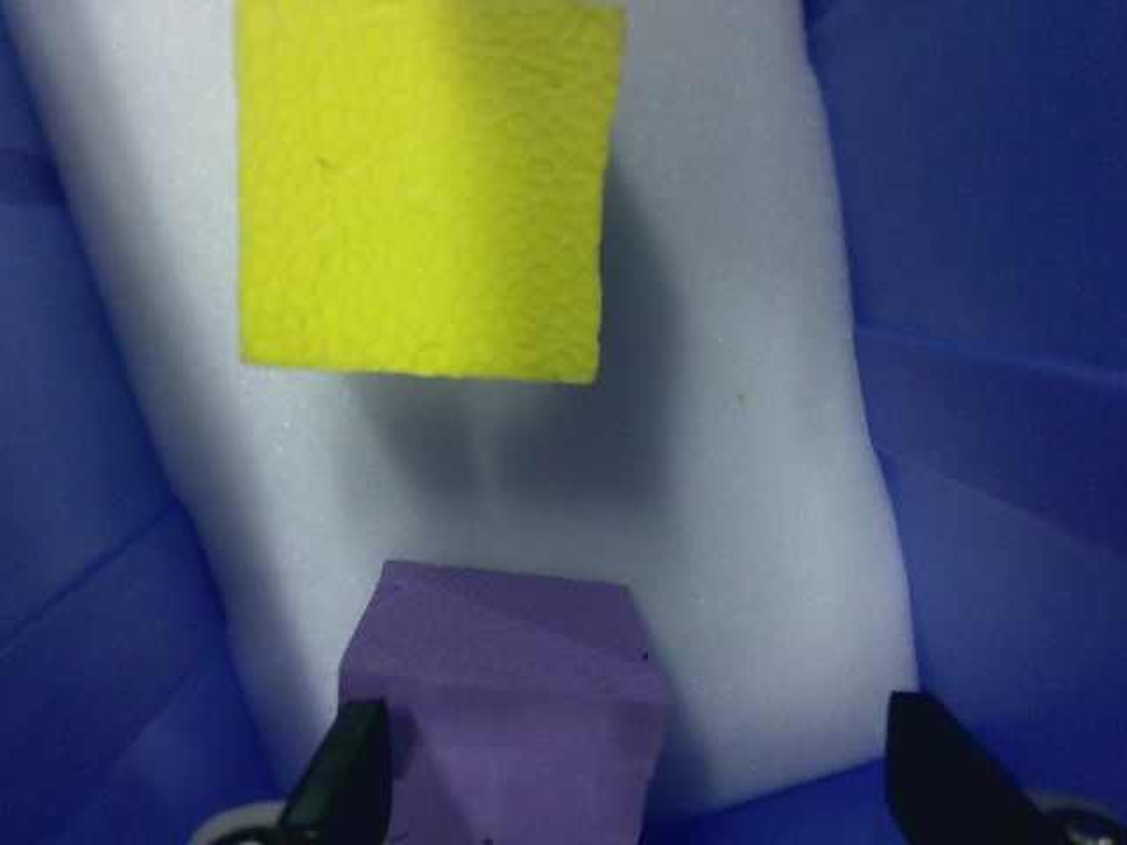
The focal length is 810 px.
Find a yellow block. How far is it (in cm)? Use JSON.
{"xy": [427, 185], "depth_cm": 12.8}
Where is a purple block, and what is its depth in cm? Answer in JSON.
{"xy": [513, 706], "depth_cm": 15.4}
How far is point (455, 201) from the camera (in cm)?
12.9
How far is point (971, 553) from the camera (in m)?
0.178
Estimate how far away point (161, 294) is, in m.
0.190
